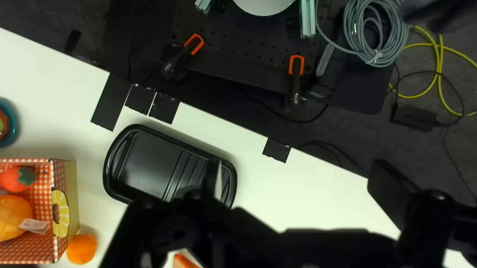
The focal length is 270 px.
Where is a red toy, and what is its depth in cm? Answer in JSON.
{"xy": [19, 176], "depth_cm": 51.1}
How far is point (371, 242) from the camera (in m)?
0.091
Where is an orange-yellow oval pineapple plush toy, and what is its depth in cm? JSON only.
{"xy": [15, 209], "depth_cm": 50.4}
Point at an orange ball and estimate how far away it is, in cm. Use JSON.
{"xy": [82, 245], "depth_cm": 52.6}
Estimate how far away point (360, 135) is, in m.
1.352
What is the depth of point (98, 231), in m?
0.565
